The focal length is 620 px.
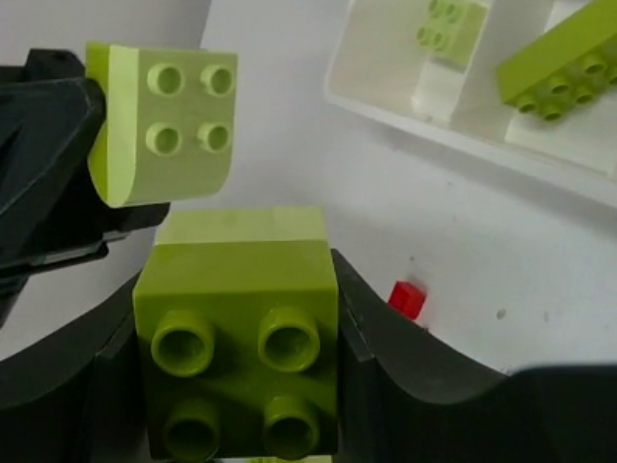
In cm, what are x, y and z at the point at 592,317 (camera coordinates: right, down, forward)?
(11.7, 3.5, 26.1)

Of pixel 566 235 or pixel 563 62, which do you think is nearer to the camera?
pixel 563 62

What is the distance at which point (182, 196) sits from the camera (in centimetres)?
17.8

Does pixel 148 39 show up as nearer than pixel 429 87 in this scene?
No

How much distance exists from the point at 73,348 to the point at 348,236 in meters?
0.334

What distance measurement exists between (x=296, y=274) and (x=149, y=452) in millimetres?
40

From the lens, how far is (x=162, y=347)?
9.6 cm

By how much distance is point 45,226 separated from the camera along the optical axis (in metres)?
0.223

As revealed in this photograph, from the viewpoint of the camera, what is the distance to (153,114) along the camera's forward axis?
0.526 feet

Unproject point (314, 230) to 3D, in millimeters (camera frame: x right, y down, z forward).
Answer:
(1, 0, 117)

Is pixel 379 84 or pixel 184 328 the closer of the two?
pixel 184 328

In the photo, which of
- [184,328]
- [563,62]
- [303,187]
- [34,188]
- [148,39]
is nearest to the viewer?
[184,328]

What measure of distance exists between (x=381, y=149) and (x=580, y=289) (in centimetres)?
16.6

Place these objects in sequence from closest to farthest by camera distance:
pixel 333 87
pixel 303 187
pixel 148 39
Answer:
pixel 333 87, pixel 303 187, pixel 148 39

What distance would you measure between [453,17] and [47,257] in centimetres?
22.9

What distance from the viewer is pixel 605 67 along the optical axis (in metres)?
0.239

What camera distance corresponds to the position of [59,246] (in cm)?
22.9

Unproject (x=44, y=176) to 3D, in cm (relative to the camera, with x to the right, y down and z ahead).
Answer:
(-8.2, -1.7, 18.5)

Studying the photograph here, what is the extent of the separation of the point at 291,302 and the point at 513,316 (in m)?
0.225

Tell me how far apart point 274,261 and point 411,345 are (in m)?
0.027

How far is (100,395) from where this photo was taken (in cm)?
7.5

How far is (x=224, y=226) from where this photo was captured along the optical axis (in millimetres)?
120

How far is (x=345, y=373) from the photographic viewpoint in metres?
0.094
